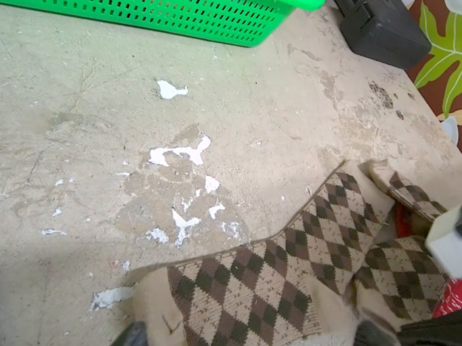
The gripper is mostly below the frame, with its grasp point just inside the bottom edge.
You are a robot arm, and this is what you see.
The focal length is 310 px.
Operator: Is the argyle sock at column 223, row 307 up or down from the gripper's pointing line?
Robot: Down.
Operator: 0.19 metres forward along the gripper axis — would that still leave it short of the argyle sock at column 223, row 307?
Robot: No.
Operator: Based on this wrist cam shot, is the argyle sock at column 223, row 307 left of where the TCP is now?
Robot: Yes.
